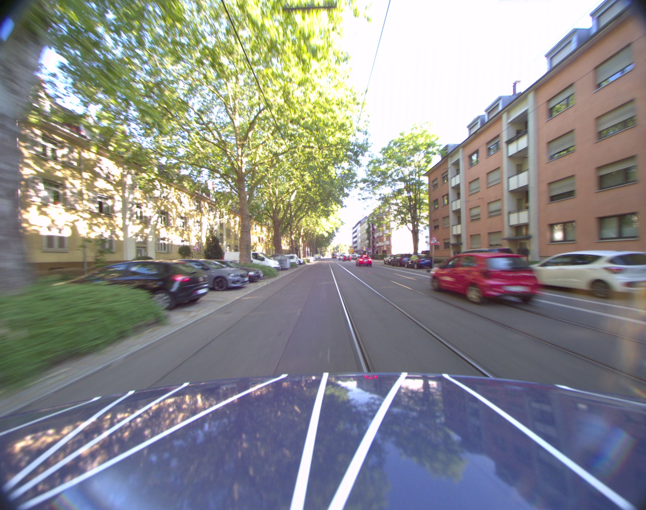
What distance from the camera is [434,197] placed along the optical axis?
3329 centimetres

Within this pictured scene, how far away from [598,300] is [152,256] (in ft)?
101

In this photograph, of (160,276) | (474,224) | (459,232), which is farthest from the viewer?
(459,232)

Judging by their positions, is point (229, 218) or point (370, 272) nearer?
point (370, 272)

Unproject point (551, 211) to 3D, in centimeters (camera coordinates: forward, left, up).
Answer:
(1588, -1584, 301)

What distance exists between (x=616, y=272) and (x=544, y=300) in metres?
4.11

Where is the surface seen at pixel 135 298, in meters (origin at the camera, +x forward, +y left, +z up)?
(5.09, 4.06, -0.96)

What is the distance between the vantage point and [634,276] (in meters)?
6.80

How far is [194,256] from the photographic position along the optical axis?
103 feet

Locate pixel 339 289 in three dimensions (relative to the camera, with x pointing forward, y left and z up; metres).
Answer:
(11.33, -0.83, -1.67)

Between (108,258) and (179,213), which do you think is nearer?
(108,258)

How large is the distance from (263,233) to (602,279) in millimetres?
61179

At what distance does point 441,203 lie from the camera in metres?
31.2

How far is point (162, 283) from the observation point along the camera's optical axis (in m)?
6.56

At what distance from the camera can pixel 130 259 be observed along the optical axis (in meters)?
20.9

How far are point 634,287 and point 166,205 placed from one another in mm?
33508

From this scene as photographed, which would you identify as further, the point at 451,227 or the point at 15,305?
the point at 451,227

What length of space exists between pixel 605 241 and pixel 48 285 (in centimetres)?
2311

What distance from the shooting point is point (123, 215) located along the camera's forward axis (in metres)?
20.4

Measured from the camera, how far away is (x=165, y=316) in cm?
647

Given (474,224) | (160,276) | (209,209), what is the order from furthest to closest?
(209,209) → (474,224) → (160,276)

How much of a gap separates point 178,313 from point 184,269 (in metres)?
1.35

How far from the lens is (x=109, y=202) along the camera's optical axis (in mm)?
19481
